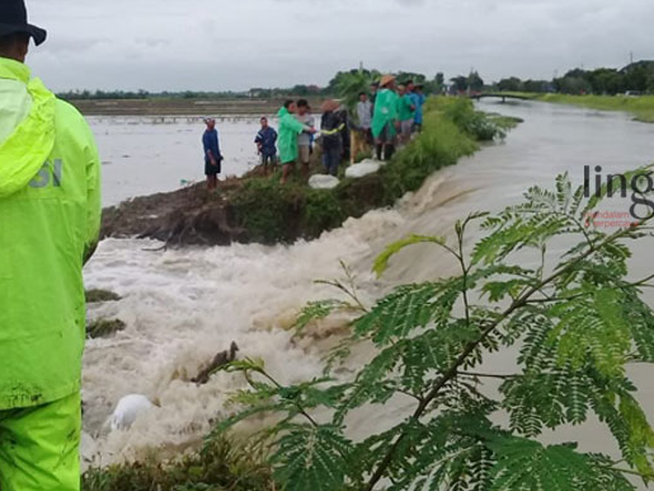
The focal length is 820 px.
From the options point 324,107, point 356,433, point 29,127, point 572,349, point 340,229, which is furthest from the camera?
point 324,107

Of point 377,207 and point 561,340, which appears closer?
point 561,340

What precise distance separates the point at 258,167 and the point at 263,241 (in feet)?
21.7

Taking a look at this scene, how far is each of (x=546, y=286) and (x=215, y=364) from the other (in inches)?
225

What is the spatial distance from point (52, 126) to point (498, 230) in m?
1.31

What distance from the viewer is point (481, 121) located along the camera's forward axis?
25.0 meters

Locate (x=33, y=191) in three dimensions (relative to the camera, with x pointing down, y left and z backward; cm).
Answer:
(-16, 84, -233)

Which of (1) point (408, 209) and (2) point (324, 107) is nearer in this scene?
(1) point (408, 209)

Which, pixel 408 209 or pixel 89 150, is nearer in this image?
pixel 89 150

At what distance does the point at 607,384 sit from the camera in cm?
200

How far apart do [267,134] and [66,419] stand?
1932cm

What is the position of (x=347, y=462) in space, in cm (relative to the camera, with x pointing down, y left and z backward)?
(56, -5, -210)

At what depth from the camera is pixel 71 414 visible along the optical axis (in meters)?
2.46

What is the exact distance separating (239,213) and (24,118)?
45.5 feet

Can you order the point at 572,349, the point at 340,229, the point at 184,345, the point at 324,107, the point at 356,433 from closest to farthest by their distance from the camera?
1. the point at 572,349
2. the point at 356,433
3. the point at 184,345
4. the point at 340,229
5. the point at 324,107

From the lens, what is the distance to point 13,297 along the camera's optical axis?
2301mm

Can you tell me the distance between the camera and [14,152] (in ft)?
7.48

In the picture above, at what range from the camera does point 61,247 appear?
2421 millimetres

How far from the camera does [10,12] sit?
8.05 feet

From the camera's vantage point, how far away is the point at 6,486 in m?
2.41

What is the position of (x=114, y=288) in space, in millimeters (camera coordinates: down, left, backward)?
(648, 3233, -12406)

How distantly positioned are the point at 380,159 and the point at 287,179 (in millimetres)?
2042

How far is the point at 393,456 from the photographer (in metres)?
2.11
